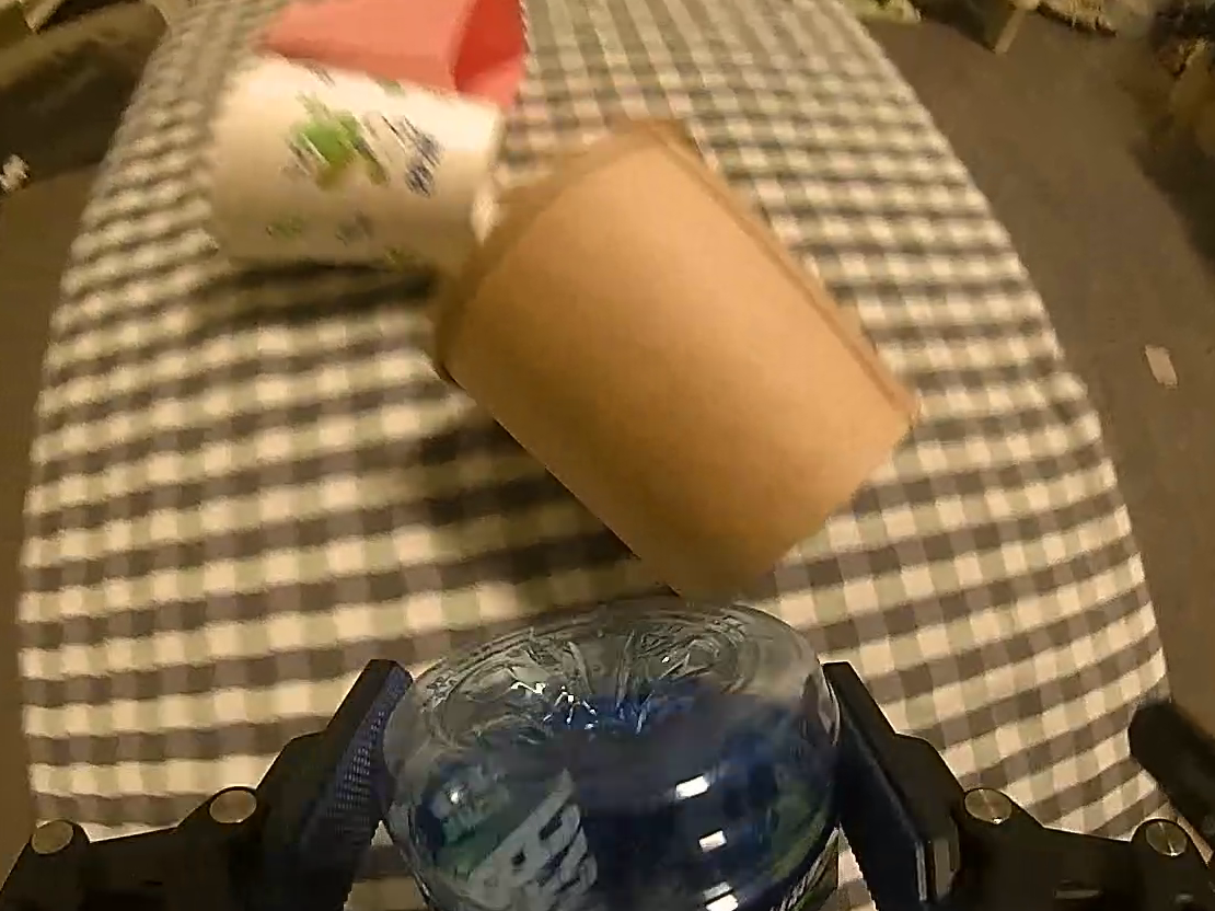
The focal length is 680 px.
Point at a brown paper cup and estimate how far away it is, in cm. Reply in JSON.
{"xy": [629, 323], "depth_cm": 12.5}
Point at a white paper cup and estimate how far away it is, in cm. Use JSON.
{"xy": [332, 165], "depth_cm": 15.9}
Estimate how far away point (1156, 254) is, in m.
0.989
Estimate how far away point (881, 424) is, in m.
0.125
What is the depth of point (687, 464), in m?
0.127
